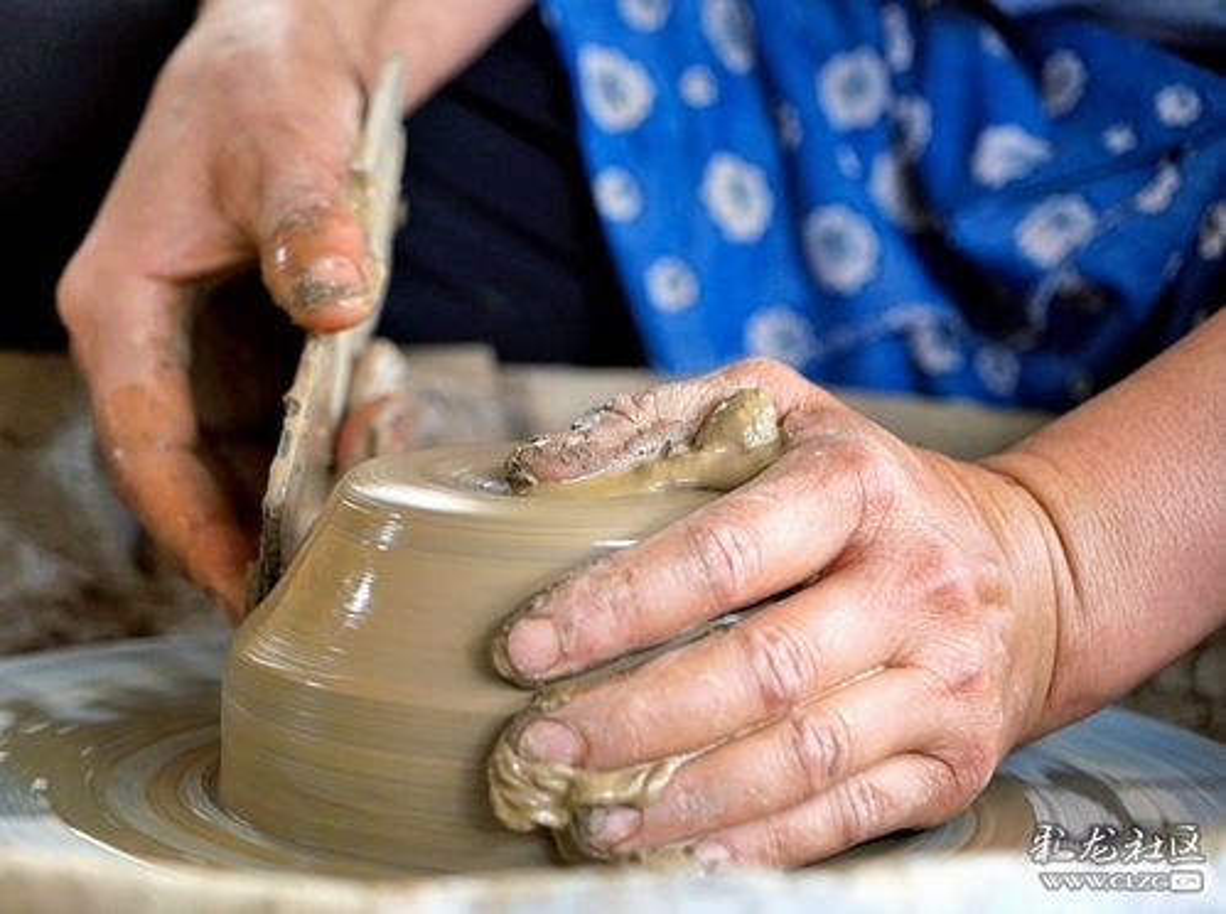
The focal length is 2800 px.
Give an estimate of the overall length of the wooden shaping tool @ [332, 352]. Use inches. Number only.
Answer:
6.1
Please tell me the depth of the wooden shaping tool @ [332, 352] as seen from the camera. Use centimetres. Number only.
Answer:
78.1
